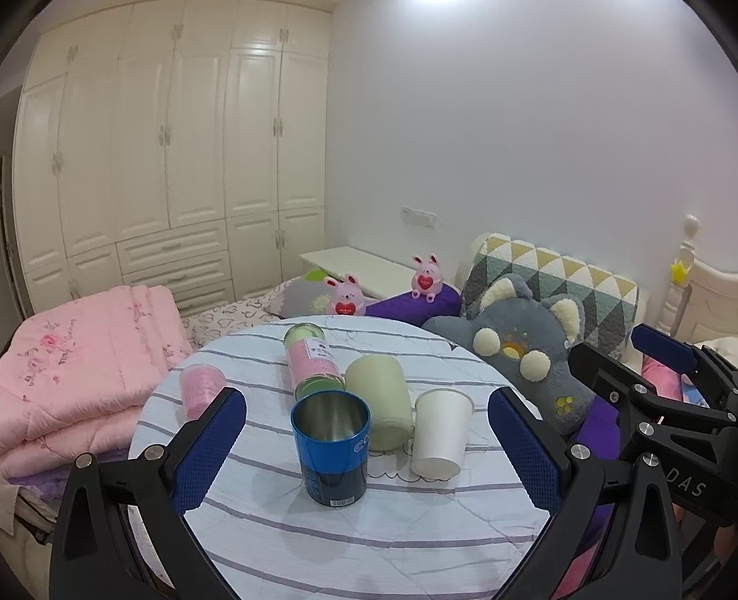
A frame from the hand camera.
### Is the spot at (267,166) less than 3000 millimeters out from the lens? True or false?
True

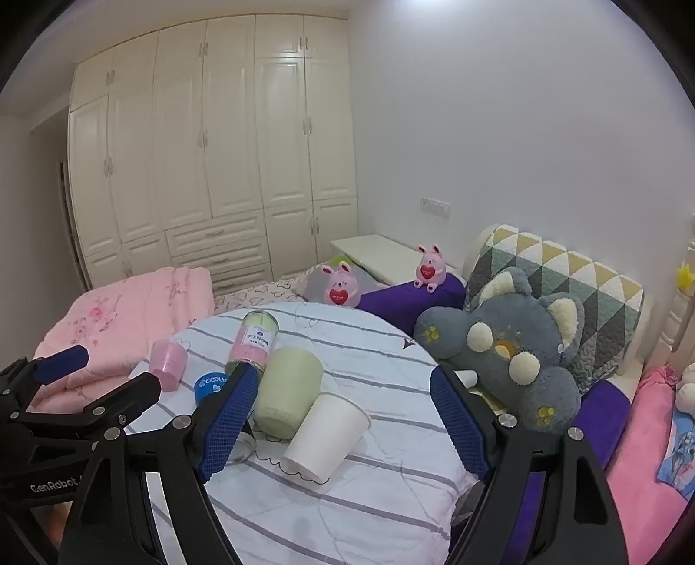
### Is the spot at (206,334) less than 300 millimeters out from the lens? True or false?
False

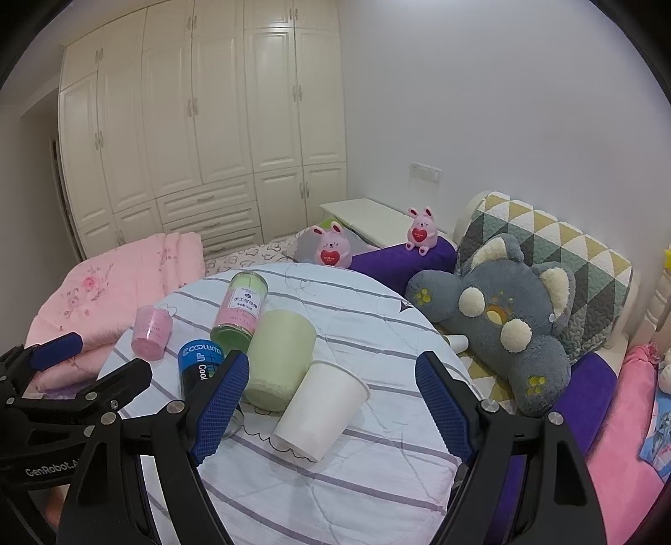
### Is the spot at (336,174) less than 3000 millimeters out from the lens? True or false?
True

